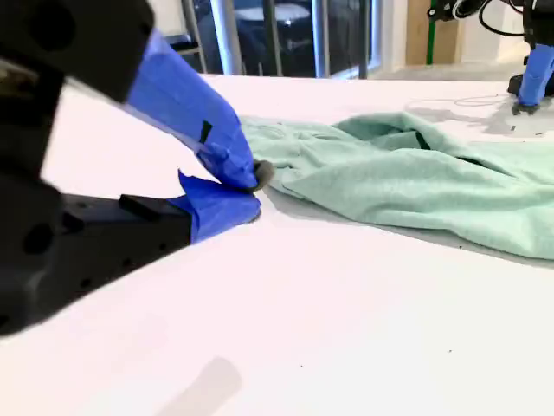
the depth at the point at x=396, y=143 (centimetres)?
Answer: Its depth is about 14.1 cm.
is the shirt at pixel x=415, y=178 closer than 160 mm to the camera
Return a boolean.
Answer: true
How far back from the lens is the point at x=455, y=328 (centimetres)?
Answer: About 7.6 cm.
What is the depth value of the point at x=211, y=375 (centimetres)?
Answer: It's roughly 7.3 cm from the lens.
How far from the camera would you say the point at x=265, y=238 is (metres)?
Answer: The camera is 0.111 m from the point at x=265, y=238.
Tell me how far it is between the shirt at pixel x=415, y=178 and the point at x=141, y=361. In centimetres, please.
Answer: I'd say 9.4 cm.
